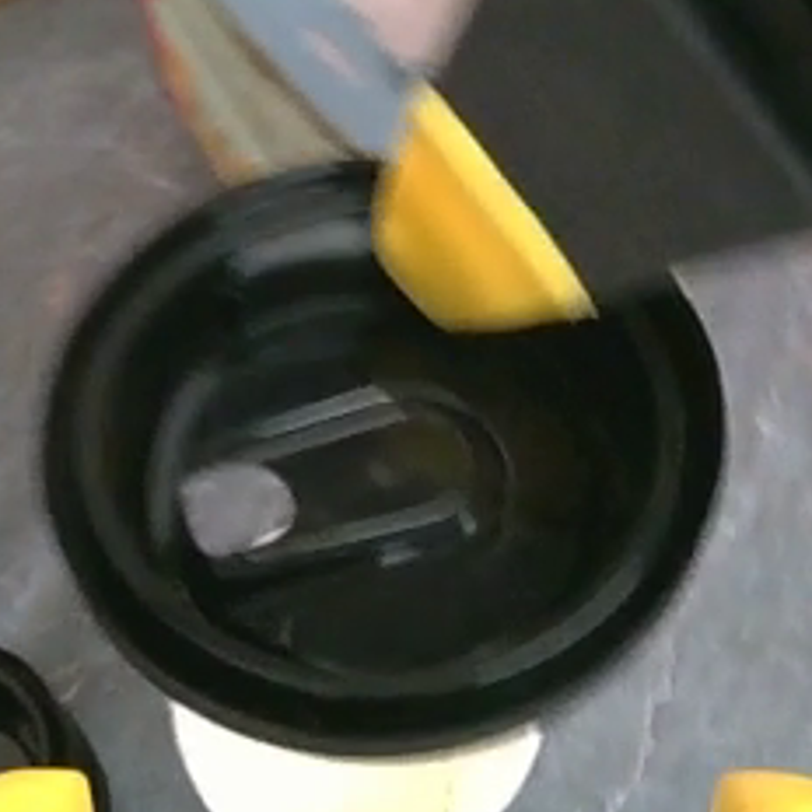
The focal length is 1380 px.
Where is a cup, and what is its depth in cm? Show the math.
Pixel: (351, 796)
Endpoints: (196, 790), (507, 809)
Size in pixels = √((507 - 196)² + (809 - 790)²) = 312 px
Physical size ≈ 7.1 cm
Distance = focal length × physical size / size in pixels = 1380 × 7.1 / 312 = 31.4 cm
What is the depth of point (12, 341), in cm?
49.7
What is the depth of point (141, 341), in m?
0.19
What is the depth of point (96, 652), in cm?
44.0
